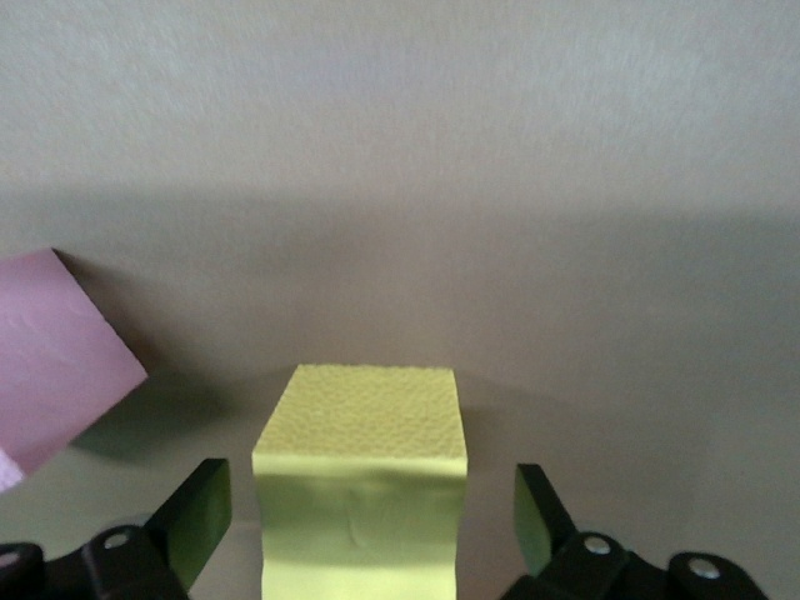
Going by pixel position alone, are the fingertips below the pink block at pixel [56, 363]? yes
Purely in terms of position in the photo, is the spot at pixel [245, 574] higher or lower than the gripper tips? lower
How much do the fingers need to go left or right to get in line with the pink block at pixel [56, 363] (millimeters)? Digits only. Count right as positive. -99
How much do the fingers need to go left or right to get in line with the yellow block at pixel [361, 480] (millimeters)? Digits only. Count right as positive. -1
